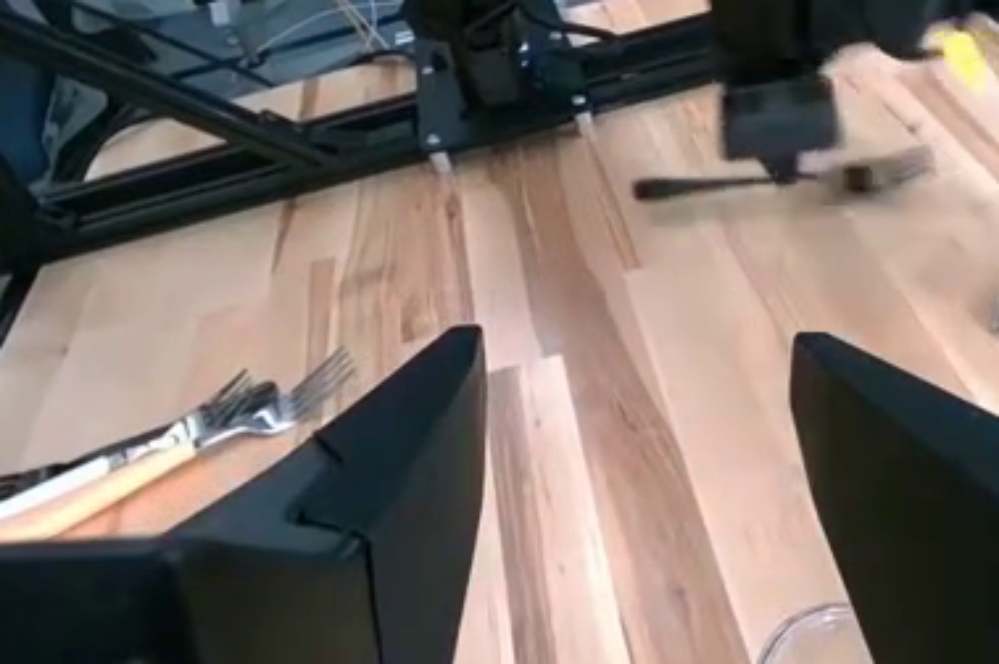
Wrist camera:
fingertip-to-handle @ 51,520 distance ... 44.3 centimetres
